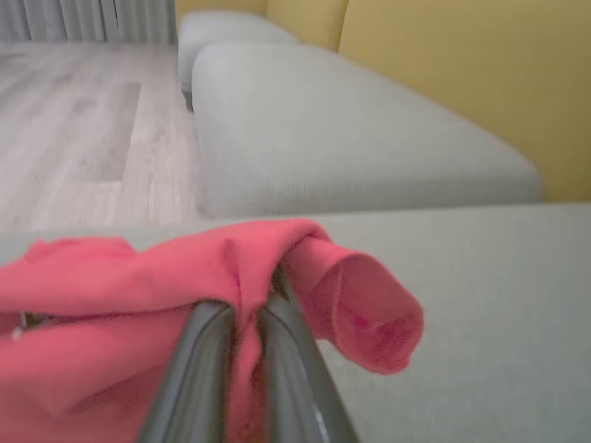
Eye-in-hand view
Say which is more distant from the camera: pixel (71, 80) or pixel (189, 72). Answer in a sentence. Pixel (71, 80) is the more distant one.
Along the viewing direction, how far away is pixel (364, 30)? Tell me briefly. Roughly 128 cm from the viewpoint.
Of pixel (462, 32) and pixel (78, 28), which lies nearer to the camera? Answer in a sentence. Pixel (462, 32) is nearer.
